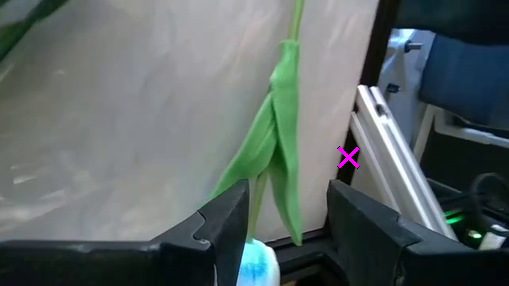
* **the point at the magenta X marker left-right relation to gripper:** Right.
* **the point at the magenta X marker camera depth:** 192 millimetres.
